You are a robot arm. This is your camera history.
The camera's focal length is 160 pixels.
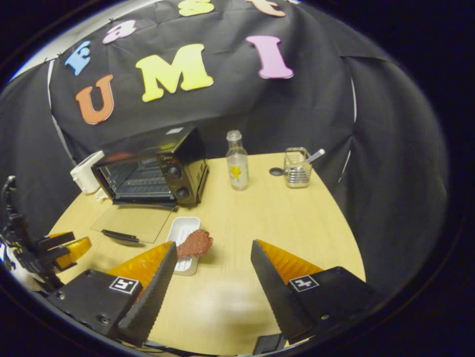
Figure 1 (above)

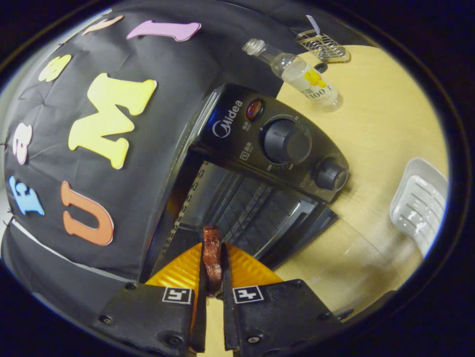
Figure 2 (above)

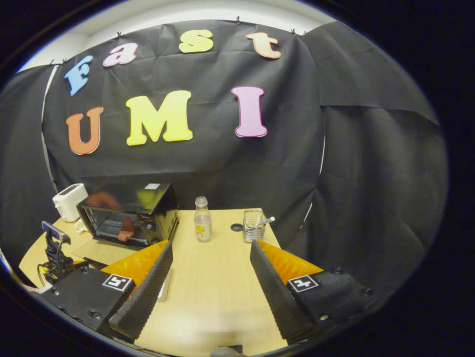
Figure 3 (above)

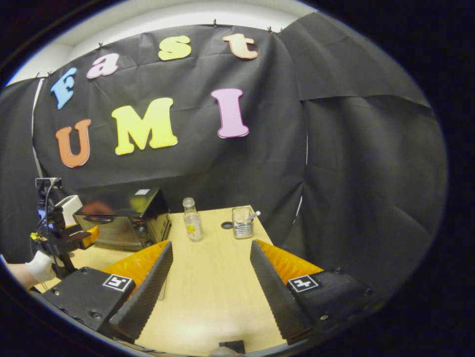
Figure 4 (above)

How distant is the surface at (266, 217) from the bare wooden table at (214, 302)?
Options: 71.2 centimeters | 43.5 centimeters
71.2 centimeters
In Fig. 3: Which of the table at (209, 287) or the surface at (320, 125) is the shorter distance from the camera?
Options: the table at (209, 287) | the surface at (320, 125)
the table at (209, 287)
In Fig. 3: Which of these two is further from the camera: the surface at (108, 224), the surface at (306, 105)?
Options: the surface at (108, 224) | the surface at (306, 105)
the surface at (306, 105)
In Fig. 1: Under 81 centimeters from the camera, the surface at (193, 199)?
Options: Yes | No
Yes
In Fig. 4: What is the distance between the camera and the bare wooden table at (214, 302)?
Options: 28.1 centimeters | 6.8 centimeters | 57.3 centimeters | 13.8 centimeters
28.1 centimeters
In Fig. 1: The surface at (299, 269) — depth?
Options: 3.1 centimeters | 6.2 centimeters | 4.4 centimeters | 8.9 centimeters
8.9 centimeters
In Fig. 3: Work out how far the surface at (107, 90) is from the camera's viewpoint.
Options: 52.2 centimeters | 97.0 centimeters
52.2 centimeters
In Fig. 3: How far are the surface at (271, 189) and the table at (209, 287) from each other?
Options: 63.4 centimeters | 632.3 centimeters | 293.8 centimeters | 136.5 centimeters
63.4 centimeters
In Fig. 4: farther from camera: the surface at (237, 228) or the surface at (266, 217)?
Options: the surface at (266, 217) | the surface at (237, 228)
the surface at (266, 217)
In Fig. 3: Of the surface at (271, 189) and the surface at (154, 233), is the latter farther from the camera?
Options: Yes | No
No
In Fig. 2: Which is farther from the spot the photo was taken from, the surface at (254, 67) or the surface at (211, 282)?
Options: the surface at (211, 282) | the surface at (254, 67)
the surface at (254, 67)
